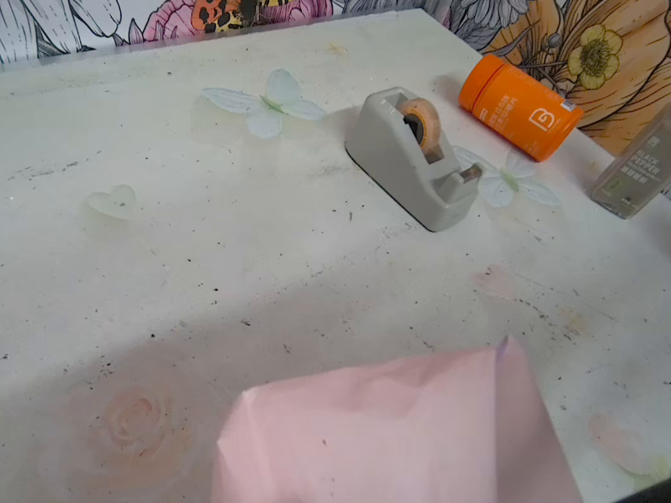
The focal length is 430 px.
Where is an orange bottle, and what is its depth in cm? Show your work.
Position in the image: (525, 111)
Opposite edges: (471, 73), (564, 139)
Apparent size = √((564 − 471)² + (139 − 73)²) = 114 px
True size ≈ 11.1 cm
Distance from the camera = focal length × true size / apparent size = 430 × 11.1 / 114 = 41.9 cm
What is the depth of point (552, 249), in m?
0.379
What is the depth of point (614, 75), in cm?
51.9
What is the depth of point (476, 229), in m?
0.376
